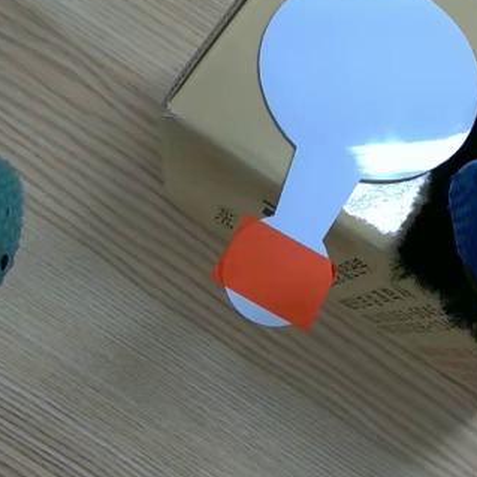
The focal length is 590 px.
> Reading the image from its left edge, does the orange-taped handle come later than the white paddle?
no
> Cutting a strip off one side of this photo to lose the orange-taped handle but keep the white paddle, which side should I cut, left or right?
left
